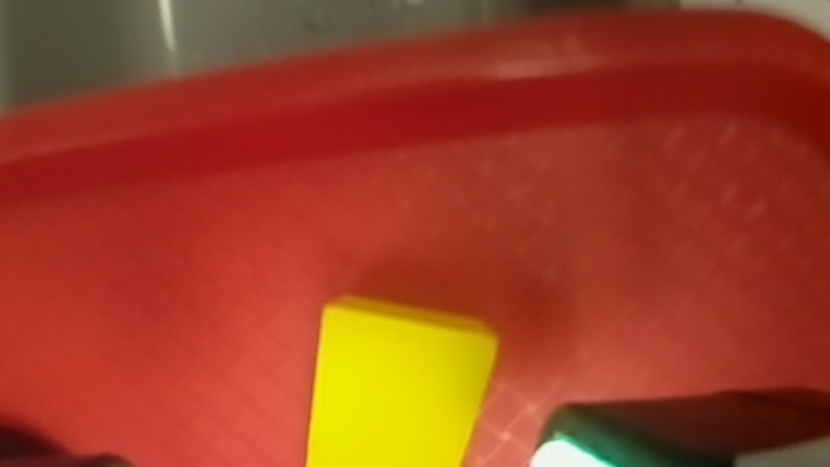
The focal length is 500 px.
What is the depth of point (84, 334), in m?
0.119
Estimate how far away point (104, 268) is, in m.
0.117
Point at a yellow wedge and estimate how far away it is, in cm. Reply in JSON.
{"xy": [390, 433], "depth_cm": 9.4}
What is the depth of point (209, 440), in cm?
11.7
